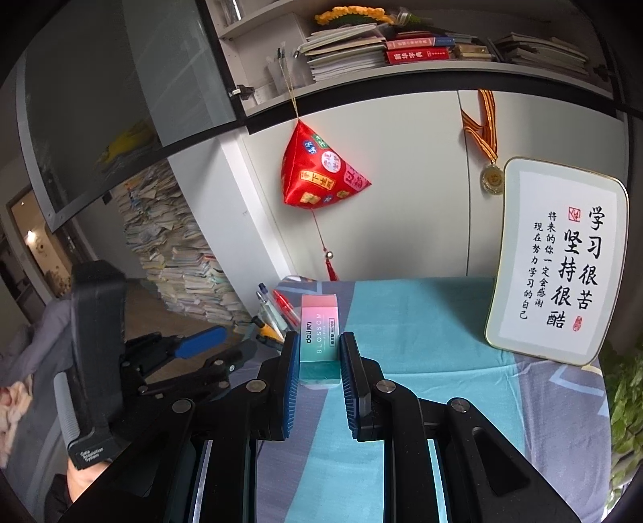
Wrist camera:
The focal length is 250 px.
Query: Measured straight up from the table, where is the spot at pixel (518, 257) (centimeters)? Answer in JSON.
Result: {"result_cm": 11.1}
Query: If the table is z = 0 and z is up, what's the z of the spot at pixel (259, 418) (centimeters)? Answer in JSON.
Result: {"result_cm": 21.9}
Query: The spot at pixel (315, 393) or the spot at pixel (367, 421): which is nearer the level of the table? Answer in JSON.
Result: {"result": "spot at pixel (315, 393)"}
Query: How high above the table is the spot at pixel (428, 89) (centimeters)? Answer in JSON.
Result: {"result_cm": 30.8}
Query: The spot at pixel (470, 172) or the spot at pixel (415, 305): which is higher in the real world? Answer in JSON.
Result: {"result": "spot at pixel (470, 172)"}
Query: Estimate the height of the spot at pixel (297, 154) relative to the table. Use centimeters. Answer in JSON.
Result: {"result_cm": 22.7}
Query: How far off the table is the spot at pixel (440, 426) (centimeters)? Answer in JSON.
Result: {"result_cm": 20.7}
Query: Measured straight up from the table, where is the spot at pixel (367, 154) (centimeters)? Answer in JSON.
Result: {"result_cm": 18.1}
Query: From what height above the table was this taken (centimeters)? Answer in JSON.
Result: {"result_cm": 28.8}
